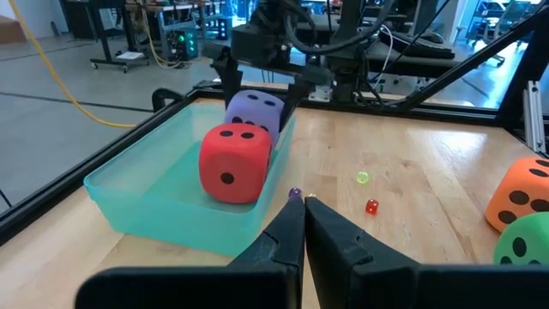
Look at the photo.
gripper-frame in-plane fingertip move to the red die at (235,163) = 5.7 centimetres left, 5.6 centimetres down
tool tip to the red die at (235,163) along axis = 19.1 centimetres
